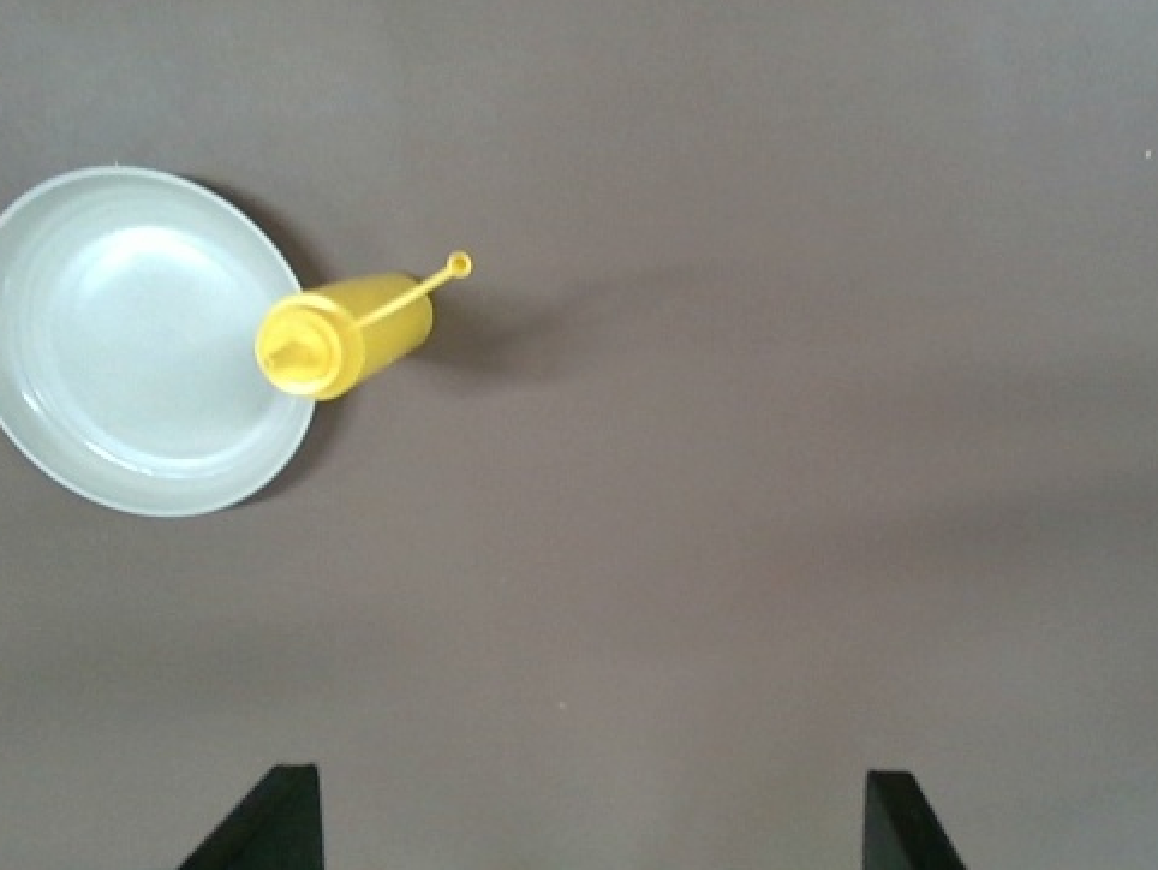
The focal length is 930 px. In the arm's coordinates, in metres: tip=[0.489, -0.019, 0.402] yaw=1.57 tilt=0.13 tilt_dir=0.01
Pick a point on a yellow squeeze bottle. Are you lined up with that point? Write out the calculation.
Yellow squeeze bottle: at (332, 335)
Where the gripper would land: (635, 389)
Error right in the picture ≈ -0.126 m
Error up in the picture ≈ 0.053 m
Picture right, in the arm's axes = (cos(yaw), sin(yaw)) = (cos(1.57), sin(1.57)) = (0.001, 1.000)
Picture up, in the arm's axes = (-sin(yaw), cos(yaw)) = (-1.000, 0.001)
Move = error right × picture right + error up × picture up = -0.126 × (0.001, 1.000) + 0.053 × (-1.000, 0.001) = (-0.053, -0.126) m
Target = tip + move = (0.489, -0.019) + (-0.053, -0.126) = (0.436, -0.145) m
Length of the move = √((-0.053)² + (-0.126)²) = 0.137 m
Lined up (within 0.02 m)? 0.137 ≥ 0.02, so no
